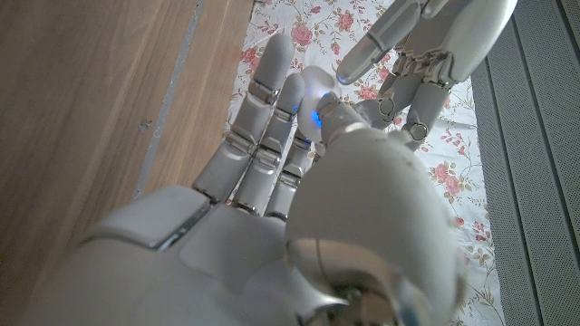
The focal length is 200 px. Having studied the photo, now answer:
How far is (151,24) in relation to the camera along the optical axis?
274 millimetres

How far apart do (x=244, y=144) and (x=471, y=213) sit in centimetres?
78.9

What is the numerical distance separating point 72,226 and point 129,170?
3.22 inches

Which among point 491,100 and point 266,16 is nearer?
point 266,16

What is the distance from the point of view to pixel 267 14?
29.35 inches

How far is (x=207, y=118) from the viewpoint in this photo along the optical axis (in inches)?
19.29

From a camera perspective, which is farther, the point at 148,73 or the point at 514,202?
the point at 514,202

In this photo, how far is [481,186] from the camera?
650 mm

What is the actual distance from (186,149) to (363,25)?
751 millimetres

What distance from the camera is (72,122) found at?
0.19 metres

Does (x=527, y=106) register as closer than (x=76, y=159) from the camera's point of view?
No

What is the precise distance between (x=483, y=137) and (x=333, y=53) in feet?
3.99

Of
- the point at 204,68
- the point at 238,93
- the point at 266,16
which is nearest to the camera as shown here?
the point at 204,68

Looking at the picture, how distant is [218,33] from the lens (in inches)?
19.38

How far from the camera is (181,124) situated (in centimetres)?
37.7

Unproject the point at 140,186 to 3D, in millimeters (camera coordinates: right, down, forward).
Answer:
(-222, 22, 292)

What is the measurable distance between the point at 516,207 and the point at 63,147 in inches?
71.00

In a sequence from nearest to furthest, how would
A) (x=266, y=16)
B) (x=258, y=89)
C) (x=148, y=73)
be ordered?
(x=258, y=89) → (x=148, y=73) → (x=266, y=16)

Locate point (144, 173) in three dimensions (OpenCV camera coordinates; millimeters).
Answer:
(-220, 5, 296)

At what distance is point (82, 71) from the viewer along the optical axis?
0.638 ft

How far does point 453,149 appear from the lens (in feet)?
2.21

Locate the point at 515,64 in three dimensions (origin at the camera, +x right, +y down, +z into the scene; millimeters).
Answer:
(1370, -602, 1253)

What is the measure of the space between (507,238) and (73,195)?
1733 mm
